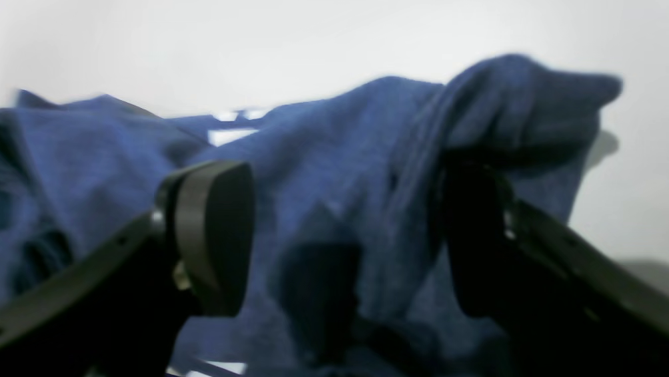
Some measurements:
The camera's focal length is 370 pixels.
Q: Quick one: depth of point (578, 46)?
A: Around 130 mm.
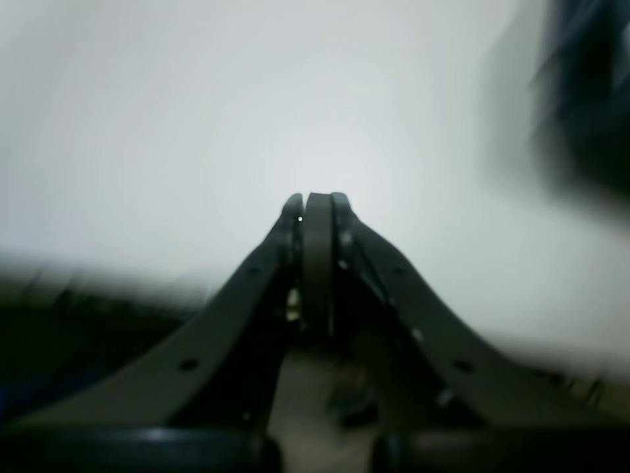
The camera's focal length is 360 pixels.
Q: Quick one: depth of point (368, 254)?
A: Around 87 mm.
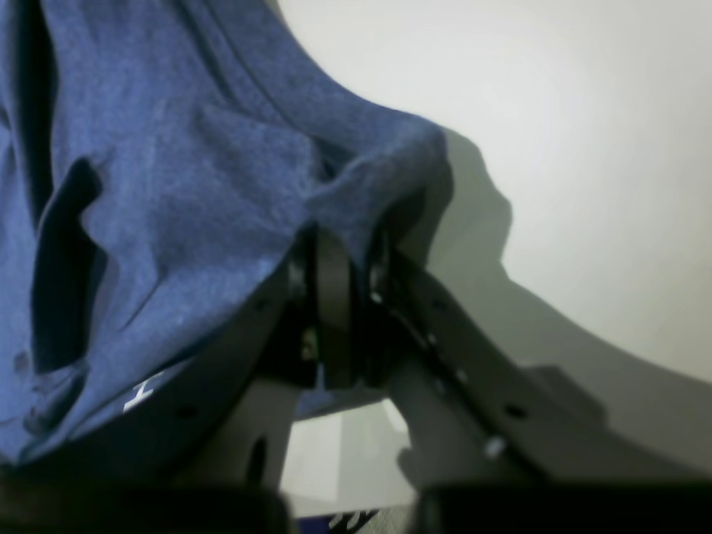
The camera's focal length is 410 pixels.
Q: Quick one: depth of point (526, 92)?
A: Around 103 mm.
